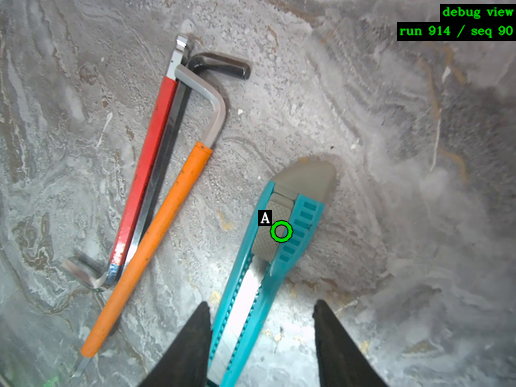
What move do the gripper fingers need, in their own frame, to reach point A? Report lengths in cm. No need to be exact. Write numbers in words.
Right: one centimetre, up: two centimetres, forward: three centimetres
